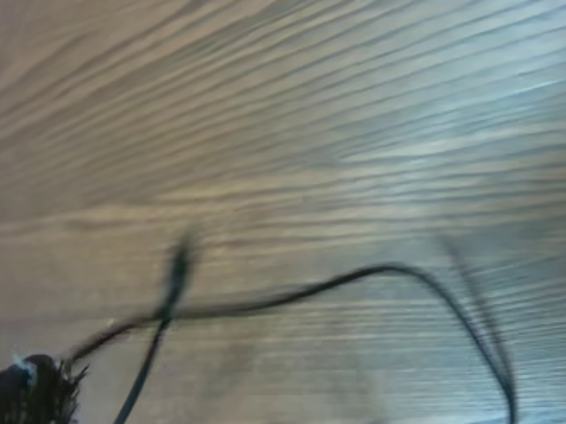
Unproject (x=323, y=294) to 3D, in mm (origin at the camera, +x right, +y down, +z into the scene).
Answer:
(26, 52, 347)

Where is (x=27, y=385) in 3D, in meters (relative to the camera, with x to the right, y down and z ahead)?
(-0.038, 0.026, 0.089)

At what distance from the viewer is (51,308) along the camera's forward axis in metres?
0.442

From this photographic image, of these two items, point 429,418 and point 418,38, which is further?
point 429,418

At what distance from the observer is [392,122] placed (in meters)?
0.311

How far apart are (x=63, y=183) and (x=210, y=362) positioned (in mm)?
168

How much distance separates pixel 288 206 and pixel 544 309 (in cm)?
16.3

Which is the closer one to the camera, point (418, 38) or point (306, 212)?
point (418, 38)

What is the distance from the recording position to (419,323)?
32.4 centimetres

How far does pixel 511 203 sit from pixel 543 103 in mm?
57

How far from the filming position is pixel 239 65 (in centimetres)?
34.6

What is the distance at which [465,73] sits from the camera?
0.290 m

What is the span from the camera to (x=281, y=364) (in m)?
0.367

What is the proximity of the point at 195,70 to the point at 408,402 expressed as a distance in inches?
9.81

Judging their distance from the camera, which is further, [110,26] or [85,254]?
[85,254]

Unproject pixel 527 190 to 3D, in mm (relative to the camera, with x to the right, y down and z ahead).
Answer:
(134, -12, 286)

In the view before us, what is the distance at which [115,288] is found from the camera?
41.4cm

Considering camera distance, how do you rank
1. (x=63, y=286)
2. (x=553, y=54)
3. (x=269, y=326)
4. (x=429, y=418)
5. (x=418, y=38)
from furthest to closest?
1. (x=63, y=286)
2. (x=269, y=326)
3. (x=429, y=418)
4. (x=418, y=38)
5. (x=553, y=54)

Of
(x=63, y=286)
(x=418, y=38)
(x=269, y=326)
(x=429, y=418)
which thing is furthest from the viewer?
(x=63, y=286)

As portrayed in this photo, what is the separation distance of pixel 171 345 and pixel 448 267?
205 millimetres

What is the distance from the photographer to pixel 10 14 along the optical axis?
41.5 centimetres

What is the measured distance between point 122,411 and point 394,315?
0.227 metres

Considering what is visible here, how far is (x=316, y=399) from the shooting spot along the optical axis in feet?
1.183
